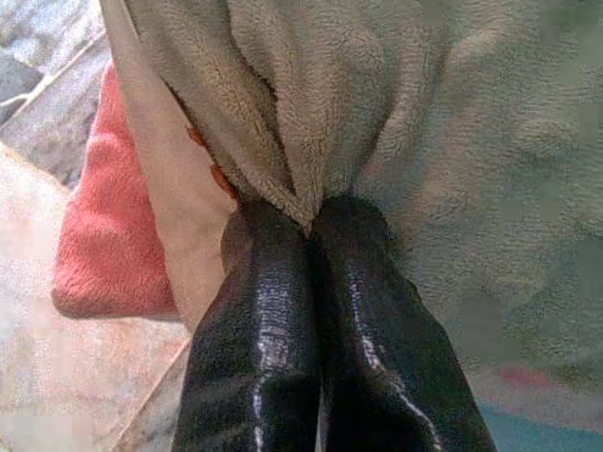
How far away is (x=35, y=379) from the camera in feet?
1.48

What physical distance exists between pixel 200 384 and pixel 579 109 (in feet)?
0.26

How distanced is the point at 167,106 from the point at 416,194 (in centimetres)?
5.3

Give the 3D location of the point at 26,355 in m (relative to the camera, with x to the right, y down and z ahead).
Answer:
(-0.259, 0.122, 0.457)

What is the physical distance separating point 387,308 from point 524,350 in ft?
0.19

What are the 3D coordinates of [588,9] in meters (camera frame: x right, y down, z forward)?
(0.051, -0.039, 0.089)

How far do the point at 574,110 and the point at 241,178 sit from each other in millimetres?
62

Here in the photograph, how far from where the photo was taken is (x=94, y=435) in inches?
17.24

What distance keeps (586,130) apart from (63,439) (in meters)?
0.48

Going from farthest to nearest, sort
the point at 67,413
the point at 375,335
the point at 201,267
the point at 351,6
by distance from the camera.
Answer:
1. the point at 67,413
2. the point at 201,267
3. the point at 351,6
4. the point at 375,335

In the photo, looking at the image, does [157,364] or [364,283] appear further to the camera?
[157,364]

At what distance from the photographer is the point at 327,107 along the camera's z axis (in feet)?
0.29

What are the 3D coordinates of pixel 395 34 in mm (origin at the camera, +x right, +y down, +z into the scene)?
(17, -34, 89)

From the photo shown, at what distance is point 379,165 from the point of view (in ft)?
0.31

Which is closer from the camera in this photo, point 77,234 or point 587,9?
point 587,9

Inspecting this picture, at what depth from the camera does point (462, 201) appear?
0.317 feet

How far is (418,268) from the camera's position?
10.5 cm

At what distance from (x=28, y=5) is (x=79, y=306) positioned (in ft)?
2.10

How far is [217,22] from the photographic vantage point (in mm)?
90

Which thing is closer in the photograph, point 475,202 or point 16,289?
point 475,202

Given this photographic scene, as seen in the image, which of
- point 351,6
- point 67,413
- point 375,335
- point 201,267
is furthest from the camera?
point 67,413

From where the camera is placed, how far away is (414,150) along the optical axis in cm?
9.5

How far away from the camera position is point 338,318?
67mm
